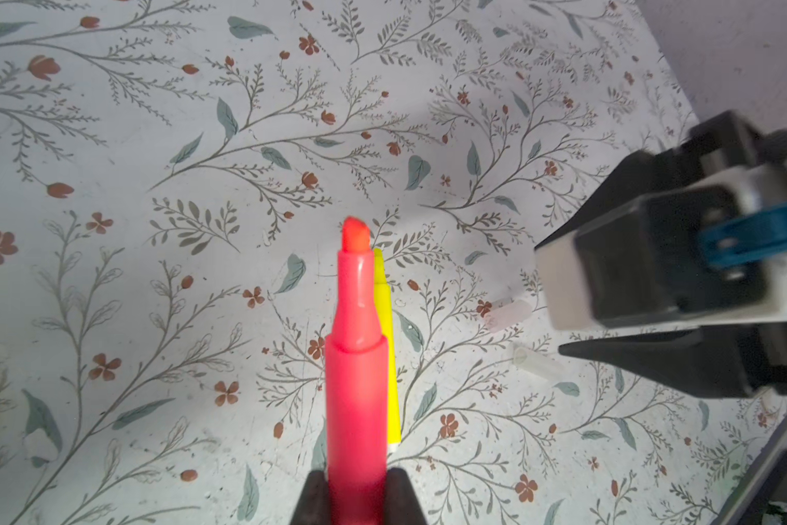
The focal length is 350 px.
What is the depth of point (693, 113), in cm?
45.3
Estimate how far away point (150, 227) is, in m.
0.21
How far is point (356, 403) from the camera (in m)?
0.08
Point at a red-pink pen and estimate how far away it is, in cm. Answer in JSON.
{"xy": [356, 360], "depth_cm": 7.6}
